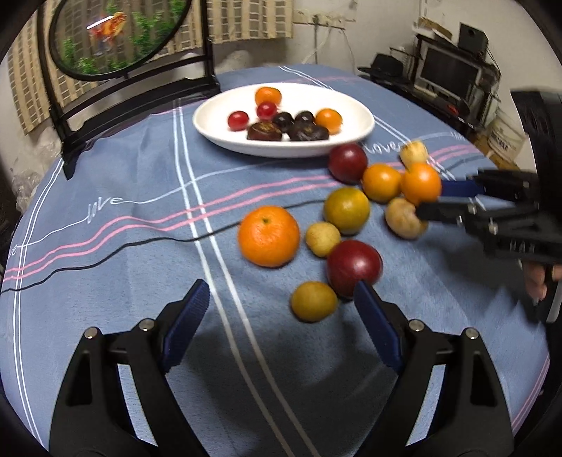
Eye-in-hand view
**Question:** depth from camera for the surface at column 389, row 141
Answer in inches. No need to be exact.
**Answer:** 11

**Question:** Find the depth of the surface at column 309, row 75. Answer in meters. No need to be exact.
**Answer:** 0.44

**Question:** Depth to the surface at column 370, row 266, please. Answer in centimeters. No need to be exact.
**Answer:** 12

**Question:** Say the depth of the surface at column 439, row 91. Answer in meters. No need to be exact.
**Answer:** 0.94

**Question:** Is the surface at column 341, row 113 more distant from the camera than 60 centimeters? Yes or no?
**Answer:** No.

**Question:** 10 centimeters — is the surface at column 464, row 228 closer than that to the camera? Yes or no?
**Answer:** No.

